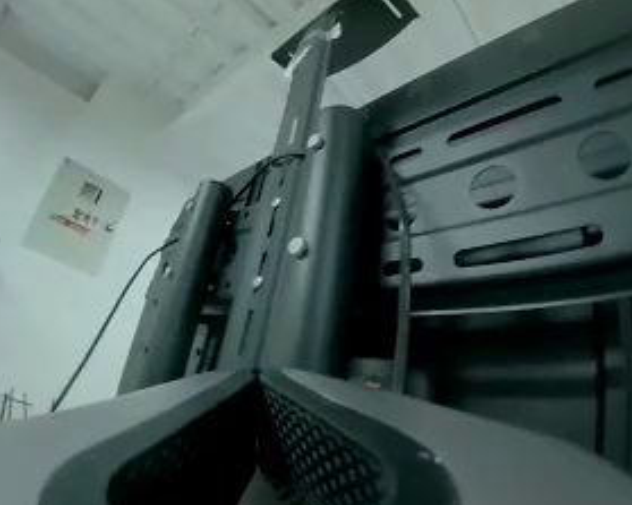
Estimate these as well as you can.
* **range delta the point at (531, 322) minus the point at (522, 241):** 5.6 cm
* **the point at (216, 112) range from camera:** 209.2 cm
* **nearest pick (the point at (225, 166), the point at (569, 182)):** the point at (569, 182)
